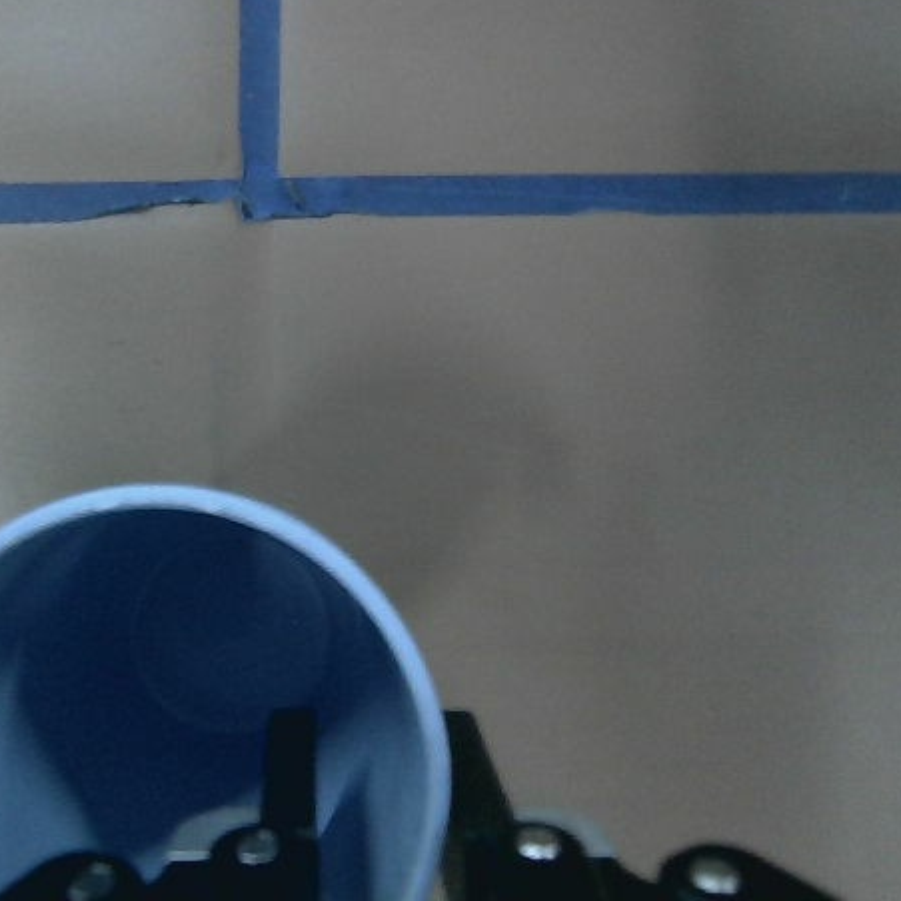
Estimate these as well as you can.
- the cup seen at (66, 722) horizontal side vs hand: left
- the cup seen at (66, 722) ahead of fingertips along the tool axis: 1.6 cm
